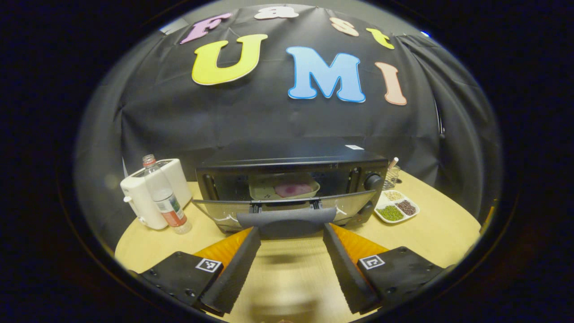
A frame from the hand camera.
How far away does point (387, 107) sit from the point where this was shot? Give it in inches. around 21.9 inches
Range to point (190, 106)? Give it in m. around 0.467 metres
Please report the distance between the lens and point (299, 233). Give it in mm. around 149 millimetres
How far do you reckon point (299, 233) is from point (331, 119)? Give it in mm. around 535 millimetres
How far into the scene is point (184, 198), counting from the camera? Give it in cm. around 40.2 centimetres
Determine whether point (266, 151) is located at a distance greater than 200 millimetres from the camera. yes
